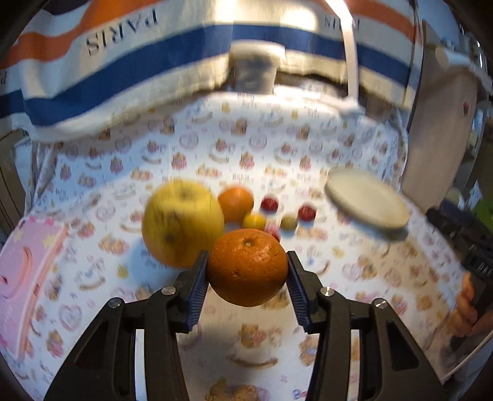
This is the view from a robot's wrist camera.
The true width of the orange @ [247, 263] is 44 mm.
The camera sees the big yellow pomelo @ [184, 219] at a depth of 152 mm.
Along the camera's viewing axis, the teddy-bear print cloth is 368 mm out.
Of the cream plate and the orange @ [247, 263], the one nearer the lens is the orange.
